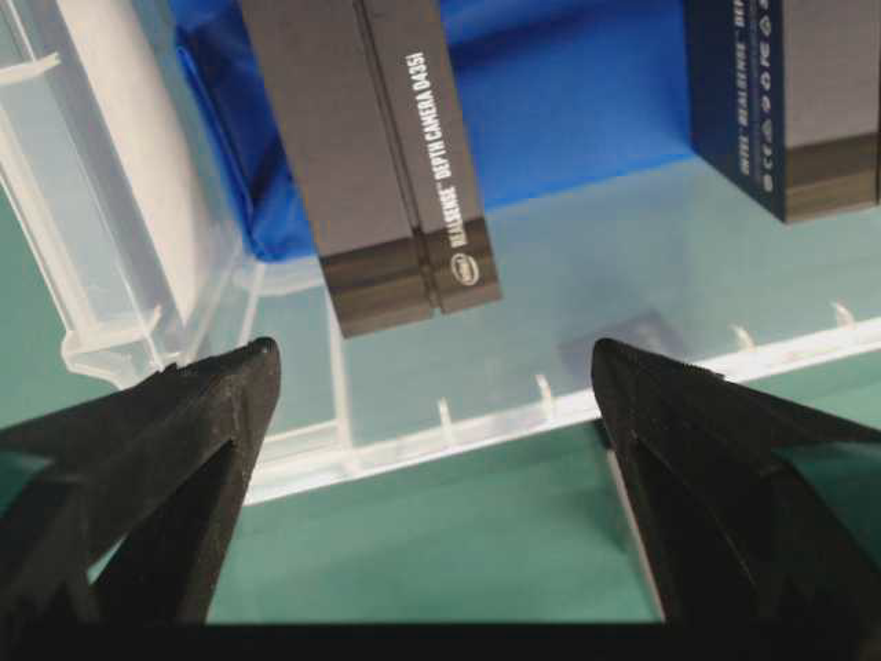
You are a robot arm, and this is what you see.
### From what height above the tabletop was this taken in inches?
~14.7 in.

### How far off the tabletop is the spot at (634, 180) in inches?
~1.3 in.

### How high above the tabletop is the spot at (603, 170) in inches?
~1.0 in.

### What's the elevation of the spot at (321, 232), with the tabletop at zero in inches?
~4.5 in.

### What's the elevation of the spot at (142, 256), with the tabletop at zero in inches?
~5.6 in.

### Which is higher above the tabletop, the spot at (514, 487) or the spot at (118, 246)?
The spot at (118, 246).

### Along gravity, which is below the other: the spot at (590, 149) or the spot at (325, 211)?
The spot at (590, 149).

